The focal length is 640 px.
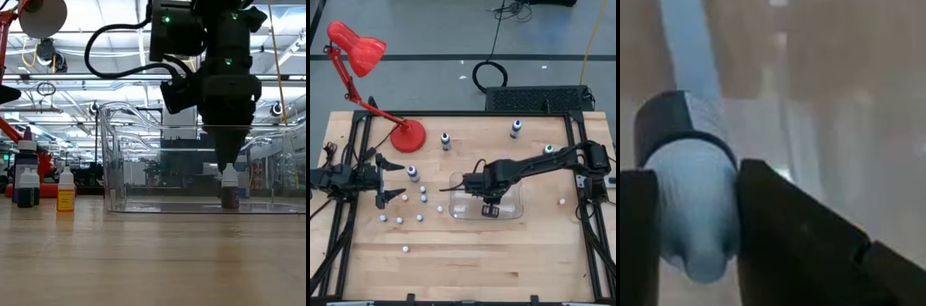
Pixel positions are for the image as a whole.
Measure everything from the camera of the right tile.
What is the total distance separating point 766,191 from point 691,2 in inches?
2.50

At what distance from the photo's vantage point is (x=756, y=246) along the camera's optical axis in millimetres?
88

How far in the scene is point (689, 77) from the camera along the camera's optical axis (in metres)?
0.148

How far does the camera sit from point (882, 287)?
2.72 inches

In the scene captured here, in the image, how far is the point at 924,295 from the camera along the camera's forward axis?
0.069 metres

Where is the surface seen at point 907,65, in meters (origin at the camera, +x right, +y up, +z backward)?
(0.031, 0.021, -0.159)

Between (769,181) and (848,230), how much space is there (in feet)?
0.060

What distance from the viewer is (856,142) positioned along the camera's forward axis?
164 mm

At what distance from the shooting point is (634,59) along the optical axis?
0.143m

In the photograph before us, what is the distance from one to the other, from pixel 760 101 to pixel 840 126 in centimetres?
2.1

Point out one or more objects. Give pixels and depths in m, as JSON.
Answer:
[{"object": "little food coloring bottle", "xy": [687, 193], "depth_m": 0.097}]

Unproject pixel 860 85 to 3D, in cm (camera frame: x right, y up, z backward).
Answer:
(2.0, 1.6, -15.8)

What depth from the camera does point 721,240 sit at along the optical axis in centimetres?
9.5

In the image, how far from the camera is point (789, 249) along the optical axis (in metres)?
0.077
